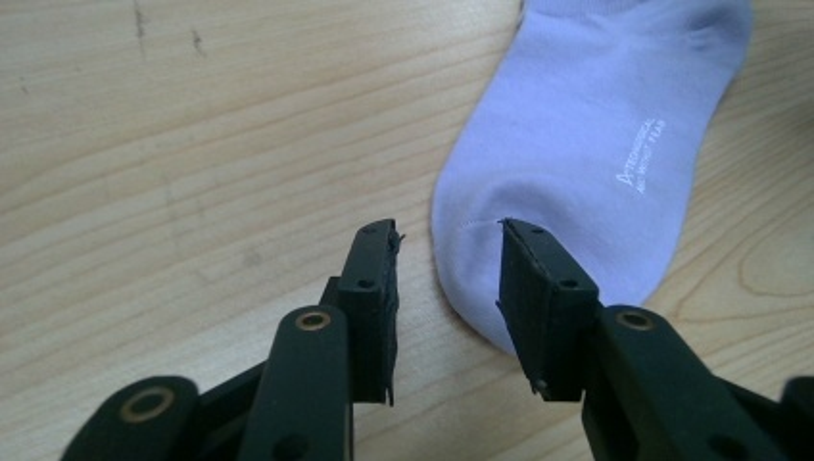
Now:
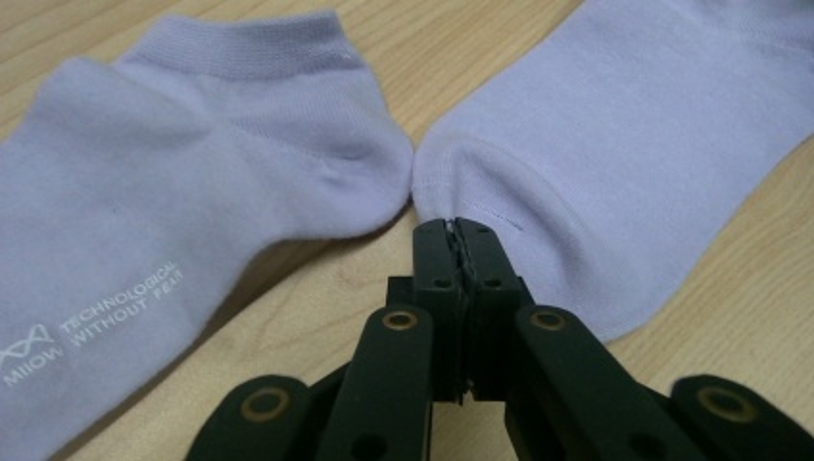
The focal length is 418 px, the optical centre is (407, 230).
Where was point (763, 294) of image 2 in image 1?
out of view
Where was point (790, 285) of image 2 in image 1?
out of view
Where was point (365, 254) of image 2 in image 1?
[760, 270]
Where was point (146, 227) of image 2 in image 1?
[598, 199]
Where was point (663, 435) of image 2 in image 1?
on the gripper
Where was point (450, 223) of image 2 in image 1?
on the gripper
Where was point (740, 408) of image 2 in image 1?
on the gripper
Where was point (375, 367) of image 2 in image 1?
on the gripper
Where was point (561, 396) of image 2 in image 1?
on the gripper
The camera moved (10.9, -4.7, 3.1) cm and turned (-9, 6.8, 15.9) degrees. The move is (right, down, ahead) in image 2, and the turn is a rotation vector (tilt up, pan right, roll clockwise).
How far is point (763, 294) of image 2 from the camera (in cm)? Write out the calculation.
Same point in image 1: out of view, so can't triangulate
Estimated depth ≈ 12.3 cm
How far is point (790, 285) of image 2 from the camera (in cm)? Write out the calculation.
Same point in image 1: out of view, so can't triangulate
Estimated depth ≈ 12.5 cm
